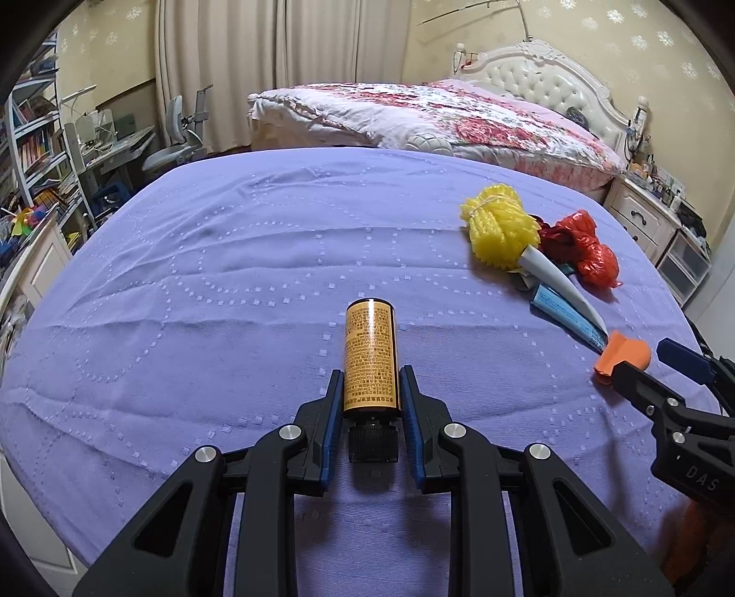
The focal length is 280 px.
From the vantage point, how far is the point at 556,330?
0.158 metres

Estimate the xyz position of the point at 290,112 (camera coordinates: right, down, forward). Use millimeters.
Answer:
(-306, -740, 845)

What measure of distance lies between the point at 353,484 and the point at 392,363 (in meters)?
0.055

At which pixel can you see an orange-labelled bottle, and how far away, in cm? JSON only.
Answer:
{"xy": [370, 357], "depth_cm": 11.0}

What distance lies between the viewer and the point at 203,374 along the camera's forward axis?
12.8 centimetres

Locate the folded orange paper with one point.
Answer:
(626,352)

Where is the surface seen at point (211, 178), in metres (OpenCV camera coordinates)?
(-0.213, -0.172, 0.301)

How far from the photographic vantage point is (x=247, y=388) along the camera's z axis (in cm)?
12.6

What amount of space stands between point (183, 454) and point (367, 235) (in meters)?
0.190

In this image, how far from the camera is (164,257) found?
0.618ft

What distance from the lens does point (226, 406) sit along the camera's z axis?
4.66 inches

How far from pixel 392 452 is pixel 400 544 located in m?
0.042

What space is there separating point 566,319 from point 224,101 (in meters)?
2.791

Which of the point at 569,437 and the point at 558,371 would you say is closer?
the point at 569,437

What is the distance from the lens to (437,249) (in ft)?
0.680

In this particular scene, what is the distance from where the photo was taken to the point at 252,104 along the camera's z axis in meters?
1.398

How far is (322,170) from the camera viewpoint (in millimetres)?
301

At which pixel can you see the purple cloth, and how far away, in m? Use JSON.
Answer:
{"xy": [230, 285], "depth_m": 0.171}

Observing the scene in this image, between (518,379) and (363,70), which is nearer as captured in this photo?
(518,379)

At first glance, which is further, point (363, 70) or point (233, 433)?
point (363, 70)
